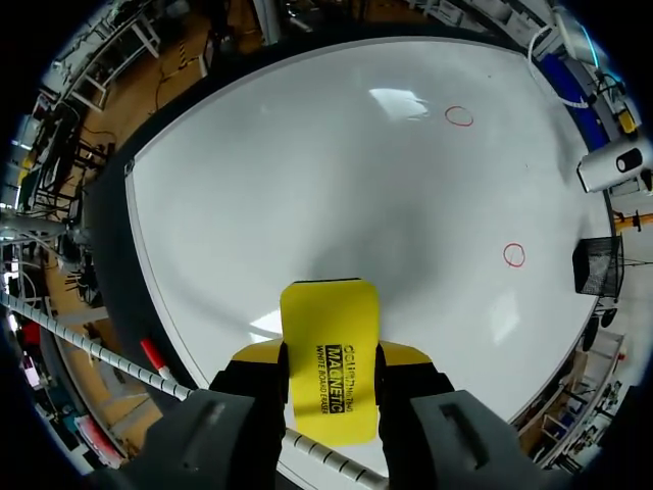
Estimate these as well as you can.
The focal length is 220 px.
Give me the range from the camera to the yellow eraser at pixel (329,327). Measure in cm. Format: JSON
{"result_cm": 9.1}
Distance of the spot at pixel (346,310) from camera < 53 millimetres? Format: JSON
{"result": false}
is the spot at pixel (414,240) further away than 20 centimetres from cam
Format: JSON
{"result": false}
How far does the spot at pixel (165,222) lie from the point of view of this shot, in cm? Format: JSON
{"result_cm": 16.5}
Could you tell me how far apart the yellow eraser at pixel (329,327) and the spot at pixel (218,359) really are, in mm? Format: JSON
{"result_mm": 142}
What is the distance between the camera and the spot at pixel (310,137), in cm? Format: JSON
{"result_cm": 16.9}
